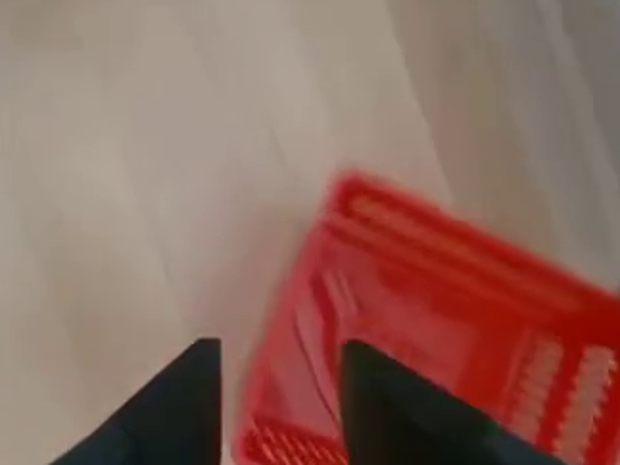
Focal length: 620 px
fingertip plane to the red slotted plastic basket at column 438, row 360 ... 160 millimeters
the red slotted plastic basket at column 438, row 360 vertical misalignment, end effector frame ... 92 millimeters down
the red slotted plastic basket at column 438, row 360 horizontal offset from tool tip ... 91 millimeters to the right
